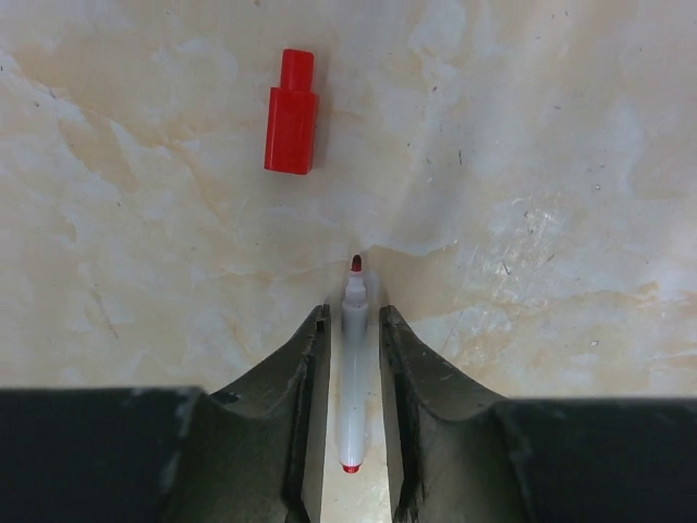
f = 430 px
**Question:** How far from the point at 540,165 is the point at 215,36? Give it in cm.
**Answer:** Approx. 11 cm.

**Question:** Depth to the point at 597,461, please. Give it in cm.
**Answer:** Approx. 3 cm.

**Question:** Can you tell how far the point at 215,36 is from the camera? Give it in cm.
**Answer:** Approx. 12 cm.

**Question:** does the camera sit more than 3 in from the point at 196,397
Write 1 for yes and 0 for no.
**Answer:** 0

